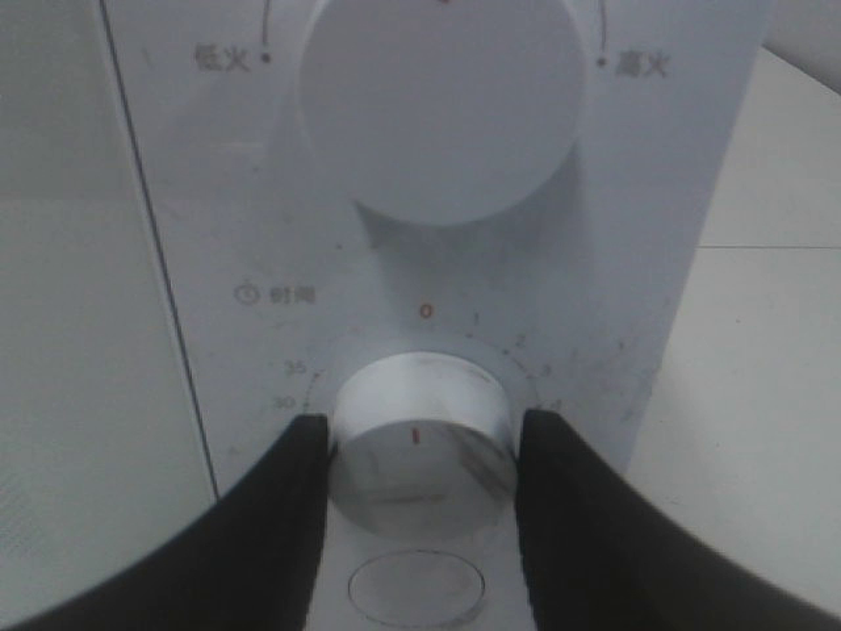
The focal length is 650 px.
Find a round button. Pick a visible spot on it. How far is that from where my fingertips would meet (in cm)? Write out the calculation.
Where the fingertips would meet: at (421, 460), depth ~ 12.0 cm
Round button: at (439, 105), depth ~ 8.3 cm
Ahead = object depth - fingertip depth = 8.3 - 12.0 = -3.7 cm
Right of the fingertips ~ 0.2 cm
Down from the fingertips ~ -5.4 cm
Distance = sqrt(ahead**2 + right**2 + down**2) = sqrt((-3.7)**2 + 0.2**2 + (-5.4)**2) = 6.5 cm
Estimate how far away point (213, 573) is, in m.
0.07
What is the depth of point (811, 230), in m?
0.44
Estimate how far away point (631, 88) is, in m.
0.10
